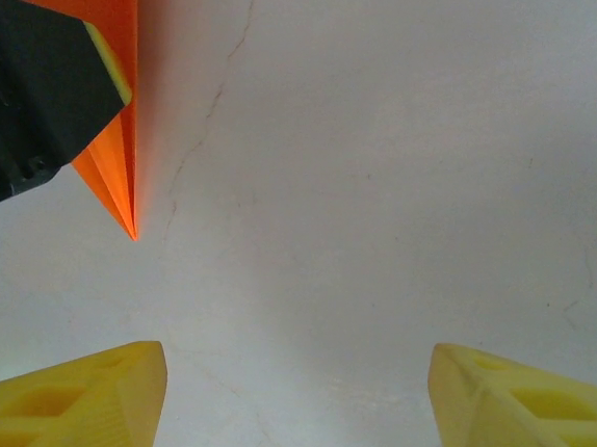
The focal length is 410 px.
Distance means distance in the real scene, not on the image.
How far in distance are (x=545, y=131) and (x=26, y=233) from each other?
32.9 centimetres

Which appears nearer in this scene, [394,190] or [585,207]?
[585,207]

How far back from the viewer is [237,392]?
0.207 meters

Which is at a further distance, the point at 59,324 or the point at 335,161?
the point at 59,324

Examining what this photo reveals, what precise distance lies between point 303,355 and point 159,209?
10.7cm

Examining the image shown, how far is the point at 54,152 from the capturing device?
0.147m

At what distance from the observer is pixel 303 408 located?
0.611 feet

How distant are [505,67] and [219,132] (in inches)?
4.65

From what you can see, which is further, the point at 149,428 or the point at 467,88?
the point at 467,88

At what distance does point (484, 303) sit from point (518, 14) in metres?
0.091

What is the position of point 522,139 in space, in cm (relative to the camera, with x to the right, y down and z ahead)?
(6.9, -2.6, 12.6)

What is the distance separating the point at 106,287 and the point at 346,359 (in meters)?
0.164

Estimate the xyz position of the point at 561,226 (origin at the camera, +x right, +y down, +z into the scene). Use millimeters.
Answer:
(80, 1, 124)

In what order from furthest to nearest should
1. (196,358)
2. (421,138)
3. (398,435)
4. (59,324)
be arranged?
(59,324)
(196,358)
(398,435)
(421,138)

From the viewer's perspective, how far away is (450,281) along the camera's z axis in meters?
0.144

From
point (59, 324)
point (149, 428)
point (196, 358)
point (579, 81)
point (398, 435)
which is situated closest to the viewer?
point (149, 428)

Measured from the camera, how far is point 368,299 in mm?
161

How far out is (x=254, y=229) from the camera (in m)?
0.185

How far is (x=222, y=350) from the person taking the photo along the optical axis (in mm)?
208

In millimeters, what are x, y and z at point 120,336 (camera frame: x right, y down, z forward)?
(-112, 71, 254)

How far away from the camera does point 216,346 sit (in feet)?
0.687

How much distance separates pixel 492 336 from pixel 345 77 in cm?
10.5

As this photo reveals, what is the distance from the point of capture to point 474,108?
0.430 ft
